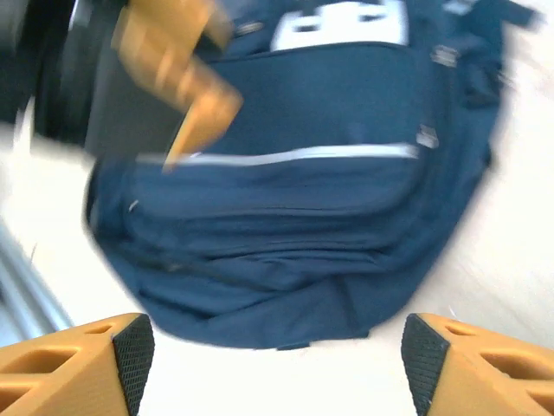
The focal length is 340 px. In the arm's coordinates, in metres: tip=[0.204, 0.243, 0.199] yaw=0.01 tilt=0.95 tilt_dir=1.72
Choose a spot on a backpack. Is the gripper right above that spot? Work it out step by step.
Backpack: pixel (287, 237)
Going straight down, the gripper lands at: (329, 365)
Gap right in the image ≈ -0.019 m
Gap up in the image ≈ 0.081 m
Image right, in the arm's axes = (cos(yaw), sin(yaw)) = (cos(0.01), sin(0.01)) = (1.000, 0.010)
Image up, in the arm's axes = (-sin(yaw), cos(yaw)) = (-0.010, 1.000)
Move = gap right × image right + gap up × image up = -0.019 × (1.000, 0.010) + 0.081 × (-0.010, 1.000) = (-0.020, 0.081) m
Target = tip + move = (0.204, 0.243) + (-0.020, 0.081) = (0.184, 0.324) m
Distance to move = √((-0.020)² + 0.081²) = 0.083 m
Lined up (within 0.02 m)? 0.083 ≥ 0.02, so no
